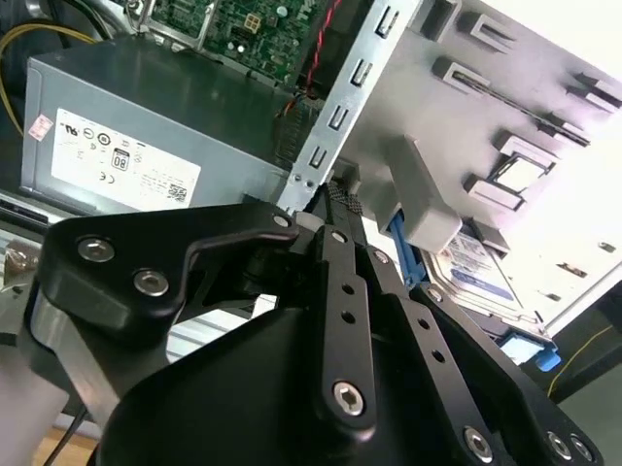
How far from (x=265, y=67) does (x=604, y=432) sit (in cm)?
206.3

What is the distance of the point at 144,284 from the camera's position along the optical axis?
0.231 ft

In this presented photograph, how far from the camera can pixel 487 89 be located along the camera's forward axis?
0.32 metres

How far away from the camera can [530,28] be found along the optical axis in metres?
0.30

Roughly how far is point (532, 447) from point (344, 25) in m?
0.17

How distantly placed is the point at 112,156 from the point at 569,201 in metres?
0.41

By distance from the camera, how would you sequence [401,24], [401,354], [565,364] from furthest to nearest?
1. [565,364]
2. [401,24]
3. [401,354]

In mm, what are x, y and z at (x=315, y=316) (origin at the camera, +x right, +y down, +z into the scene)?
(1, 18, 83)

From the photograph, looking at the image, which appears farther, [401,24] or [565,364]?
[565,364]

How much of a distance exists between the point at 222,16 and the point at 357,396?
0.31m

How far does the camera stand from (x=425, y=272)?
0.27 metres

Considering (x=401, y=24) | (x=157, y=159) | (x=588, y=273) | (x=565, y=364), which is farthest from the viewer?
(x=565, y=364)

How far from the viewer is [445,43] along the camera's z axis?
30.8 cm

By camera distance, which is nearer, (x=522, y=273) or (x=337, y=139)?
(x=337, y=139)

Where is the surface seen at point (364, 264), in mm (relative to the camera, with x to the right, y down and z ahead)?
(18, 11, 123)

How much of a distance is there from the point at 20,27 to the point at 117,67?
0.12 m

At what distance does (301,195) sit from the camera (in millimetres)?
203

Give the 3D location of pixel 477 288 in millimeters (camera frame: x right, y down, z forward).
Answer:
(126, 43, 286)

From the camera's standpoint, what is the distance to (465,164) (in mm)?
362

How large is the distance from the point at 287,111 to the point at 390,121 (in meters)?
0.12

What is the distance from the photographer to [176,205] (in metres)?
0.23

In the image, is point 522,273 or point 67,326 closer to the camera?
point 67,326

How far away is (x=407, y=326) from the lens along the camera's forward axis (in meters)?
0.09
